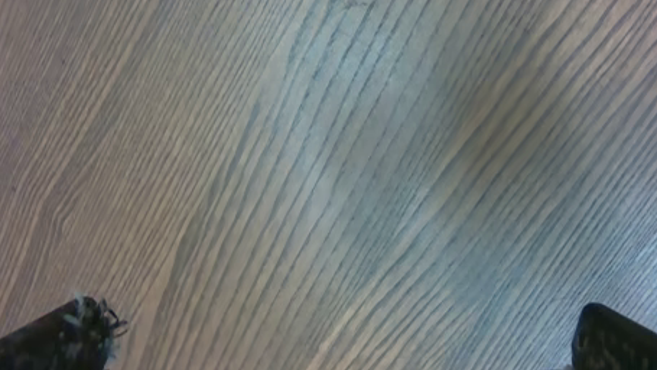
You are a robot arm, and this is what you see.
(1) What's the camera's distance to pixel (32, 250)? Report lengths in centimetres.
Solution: About 35.9cm.
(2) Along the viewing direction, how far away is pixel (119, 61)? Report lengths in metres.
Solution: About 0.315m.
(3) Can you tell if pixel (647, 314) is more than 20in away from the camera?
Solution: Nope.
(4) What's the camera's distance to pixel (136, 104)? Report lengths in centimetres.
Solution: About 31.9cm.
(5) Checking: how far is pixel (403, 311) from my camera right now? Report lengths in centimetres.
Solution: About 31.0cm.
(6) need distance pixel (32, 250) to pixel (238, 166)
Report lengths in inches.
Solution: About 7.0in.
